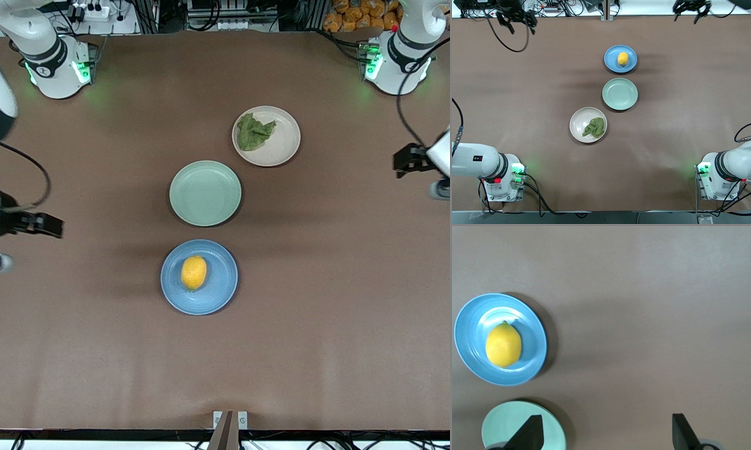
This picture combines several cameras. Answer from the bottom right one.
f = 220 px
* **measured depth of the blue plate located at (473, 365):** 48.2 centimeters
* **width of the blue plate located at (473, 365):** 20.0 centimeters
